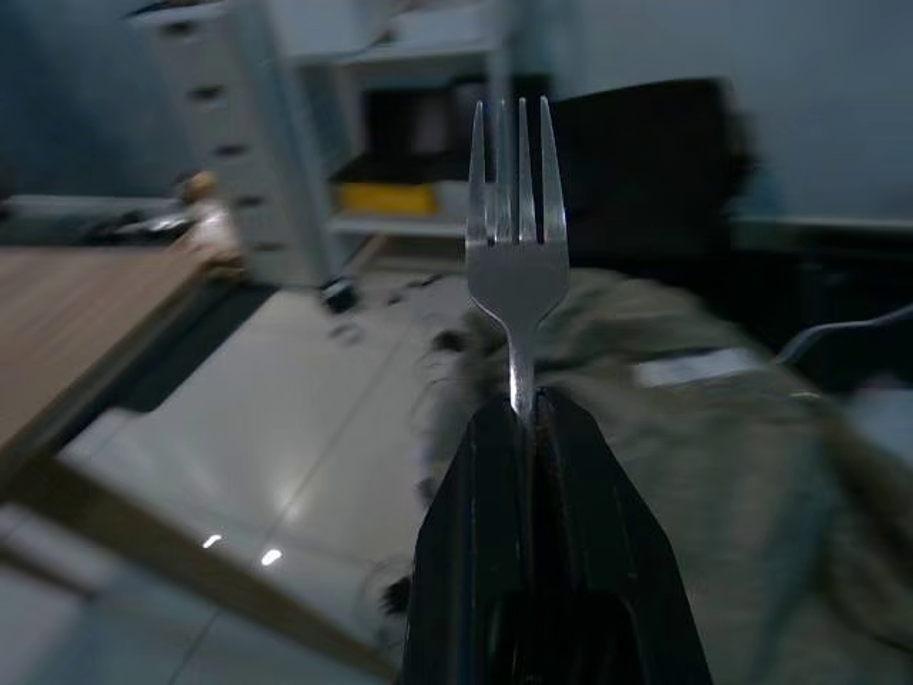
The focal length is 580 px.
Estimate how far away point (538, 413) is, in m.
0.098
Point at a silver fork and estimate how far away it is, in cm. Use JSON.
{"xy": [518, 271], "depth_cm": 12.4}
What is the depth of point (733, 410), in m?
0.502
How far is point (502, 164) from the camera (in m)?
0.138
